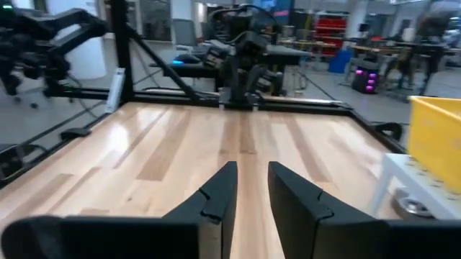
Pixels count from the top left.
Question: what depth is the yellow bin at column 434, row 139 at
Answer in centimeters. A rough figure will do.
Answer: roughly 20 centimetres

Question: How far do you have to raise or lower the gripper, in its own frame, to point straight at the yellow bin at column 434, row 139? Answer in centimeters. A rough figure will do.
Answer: down: 2 centimetres

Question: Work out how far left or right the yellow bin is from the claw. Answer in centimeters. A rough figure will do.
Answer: right: 17 centimetres

